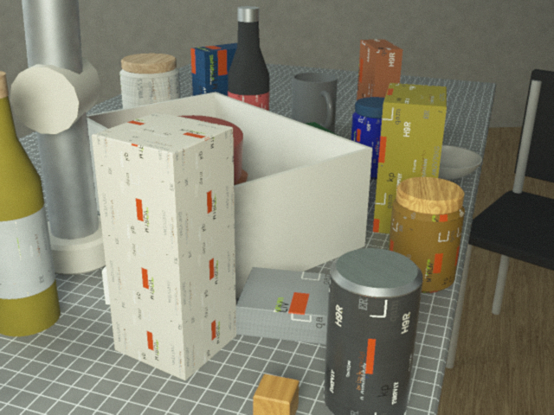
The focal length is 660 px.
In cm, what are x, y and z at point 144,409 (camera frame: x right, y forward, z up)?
(-10.2, 50.8, -15.6)

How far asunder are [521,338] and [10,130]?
6.485 feet

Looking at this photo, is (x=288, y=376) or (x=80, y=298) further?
(x=80, y=298)

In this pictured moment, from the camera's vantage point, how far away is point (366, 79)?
3.287 ft

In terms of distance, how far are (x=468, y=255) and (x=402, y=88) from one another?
116.7 cm

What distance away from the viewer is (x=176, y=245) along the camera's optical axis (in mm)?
487

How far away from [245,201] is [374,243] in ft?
0.697

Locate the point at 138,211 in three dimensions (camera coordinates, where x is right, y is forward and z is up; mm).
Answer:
(-105, 496, -3)

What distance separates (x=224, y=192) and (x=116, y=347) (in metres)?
0.173

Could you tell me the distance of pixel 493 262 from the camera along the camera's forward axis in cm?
262.4

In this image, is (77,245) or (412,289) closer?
(412,289)

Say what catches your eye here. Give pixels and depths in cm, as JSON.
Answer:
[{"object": "block", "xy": [276, 396], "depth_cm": 48.1}, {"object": "mug", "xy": [314, 98], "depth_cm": 108.7}, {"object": "box", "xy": [284, 305], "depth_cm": 58.8}]

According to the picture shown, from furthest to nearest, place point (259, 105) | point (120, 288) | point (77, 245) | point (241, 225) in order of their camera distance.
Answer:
1. point (259, 105)
2. point (77, 245)
3. point (241, 225)
4. point (120, 288)

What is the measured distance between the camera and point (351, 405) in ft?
1.583

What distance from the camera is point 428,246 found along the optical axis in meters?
0.639

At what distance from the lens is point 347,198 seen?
712 mm

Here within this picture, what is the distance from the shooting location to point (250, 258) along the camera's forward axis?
64.8 cm

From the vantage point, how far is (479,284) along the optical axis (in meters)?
2.464
